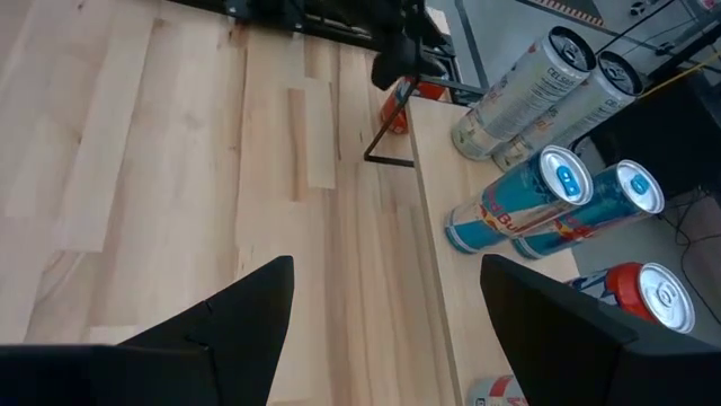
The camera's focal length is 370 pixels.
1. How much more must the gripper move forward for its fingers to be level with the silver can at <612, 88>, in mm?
253 mm
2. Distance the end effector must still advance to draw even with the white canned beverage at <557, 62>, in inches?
9.8 in
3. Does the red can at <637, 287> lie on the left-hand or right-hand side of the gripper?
right
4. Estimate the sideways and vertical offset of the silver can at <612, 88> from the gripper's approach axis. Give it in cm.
right: 22.3 cm, then up: 4.0 cm
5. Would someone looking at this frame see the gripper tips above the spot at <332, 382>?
yes
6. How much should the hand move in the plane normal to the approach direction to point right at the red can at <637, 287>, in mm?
right: 207 mm, then down: 102 mm
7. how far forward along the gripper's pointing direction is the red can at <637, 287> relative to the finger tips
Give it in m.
0.145 m
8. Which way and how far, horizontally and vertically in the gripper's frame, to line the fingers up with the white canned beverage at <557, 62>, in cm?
right: 16.6 cm, then up: 6.2 cm
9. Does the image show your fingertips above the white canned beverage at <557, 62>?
no
